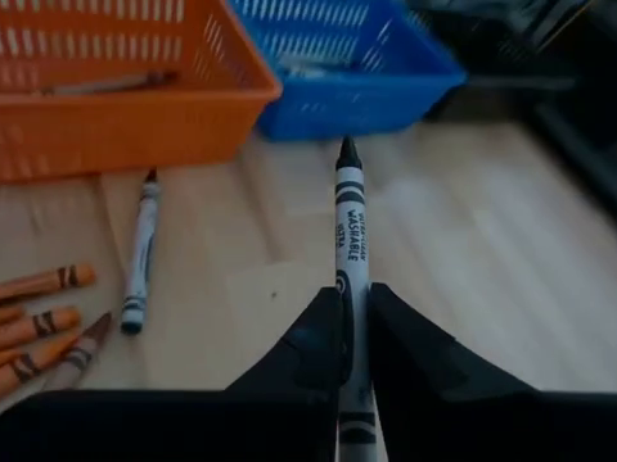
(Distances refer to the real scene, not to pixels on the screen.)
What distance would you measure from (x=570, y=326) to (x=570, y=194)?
0.15 m

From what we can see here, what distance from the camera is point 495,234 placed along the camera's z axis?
11.79 inches

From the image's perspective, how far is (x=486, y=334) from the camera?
0.791ft

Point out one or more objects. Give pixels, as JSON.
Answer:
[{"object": "orange basket", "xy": [102, 87]}]

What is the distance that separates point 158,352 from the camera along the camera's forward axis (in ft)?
0.57

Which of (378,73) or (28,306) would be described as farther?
(378,73)

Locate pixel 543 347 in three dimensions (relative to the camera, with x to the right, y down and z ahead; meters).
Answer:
(0.143, 0.071, 0.251)

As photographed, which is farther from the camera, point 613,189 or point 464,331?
point 613,189

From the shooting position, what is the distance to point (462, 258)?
0.894 ft

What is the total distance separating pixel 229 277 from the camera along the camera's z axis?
0.677ft

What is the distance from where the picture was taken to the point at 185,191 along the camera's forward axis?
22.8 centimetres

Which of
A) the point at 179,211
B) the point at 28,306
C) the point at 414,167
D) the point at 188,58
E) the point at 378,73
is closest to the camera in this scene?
the point at 28,306

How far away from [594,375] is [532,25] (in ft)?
10.73

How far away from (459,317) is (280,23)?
24.4 cm

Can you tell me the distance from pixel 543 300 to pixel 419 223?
0.10m

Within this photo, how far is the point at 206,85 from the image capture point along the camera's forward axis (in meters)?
0.27

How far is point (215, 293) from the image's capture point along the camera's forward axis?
19.9 cm

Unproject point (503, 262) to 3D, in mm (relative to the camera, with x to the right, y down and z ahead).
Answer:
(134, 22, 284)
